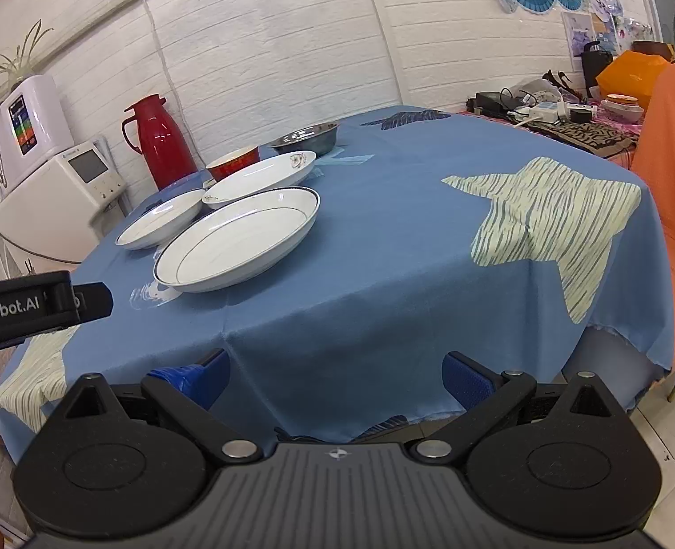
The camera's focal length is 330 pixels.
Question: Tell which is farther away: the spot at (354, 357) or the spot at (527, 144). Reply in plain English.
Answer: The spot at (527, 144), by depth.

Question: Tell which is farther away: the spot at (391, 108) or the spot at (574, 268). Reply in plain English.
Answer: The spot at (391, 108), by depth.

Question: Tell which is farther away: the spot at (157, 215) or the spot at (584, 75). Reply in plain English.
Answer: The spot at (584, 75), by depth.

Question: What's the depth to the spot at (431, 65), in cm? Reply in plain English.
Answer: 91 centimetres from the camera.

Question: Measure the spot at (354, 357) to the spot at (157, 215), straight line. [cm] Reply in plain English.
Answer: approx 49 centimetres

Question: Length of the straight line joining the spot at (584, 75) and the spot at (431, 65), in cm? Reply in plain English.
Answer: Estimated: 79 centimetres.

